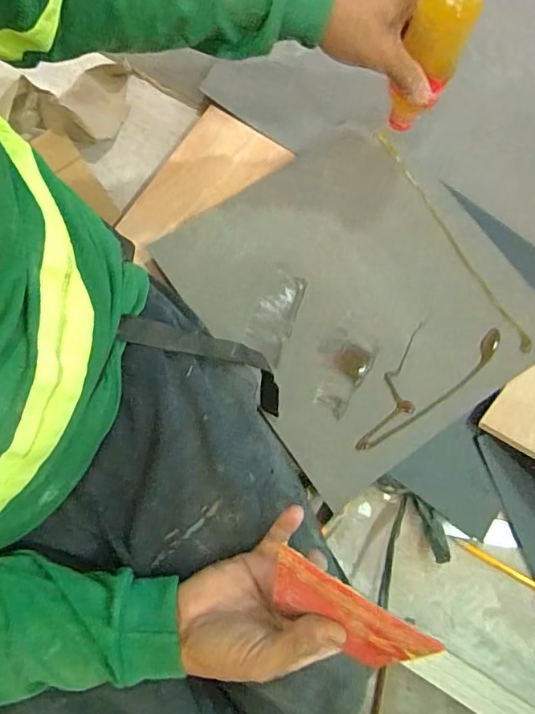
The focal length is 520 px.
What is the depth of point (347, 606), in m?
0.359
